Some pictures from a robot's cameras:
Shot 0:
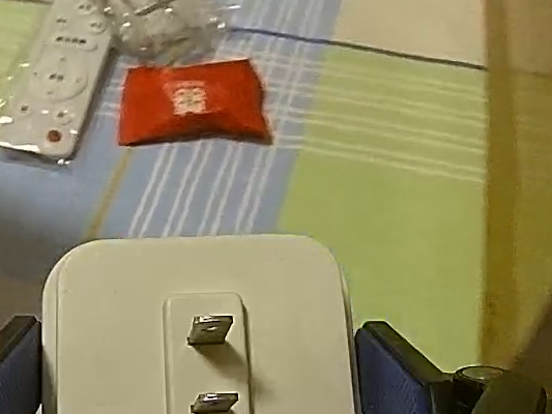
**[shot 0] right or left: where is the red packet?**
left

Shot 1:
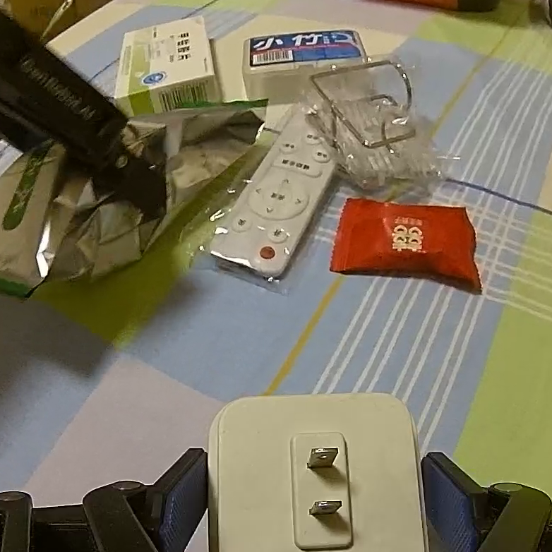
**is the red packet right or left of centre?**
right

